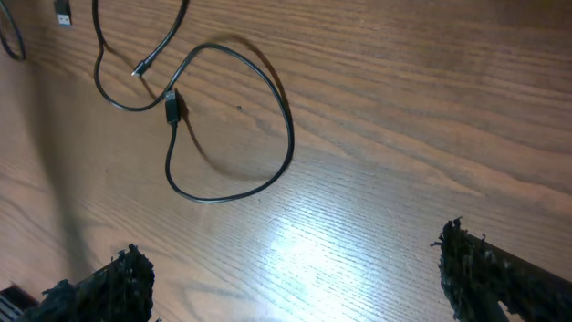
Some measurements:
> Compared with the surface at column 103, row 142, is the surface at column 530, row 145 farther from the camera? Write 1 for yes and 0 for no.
0
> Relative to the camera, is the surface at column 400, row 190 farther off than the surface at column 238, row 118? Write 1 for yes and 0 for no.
0
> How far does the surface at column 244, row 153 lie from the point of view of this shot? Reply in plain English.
The distance between the camera and the surface at column 244, row 153 comes out to 31.1 centimetres.
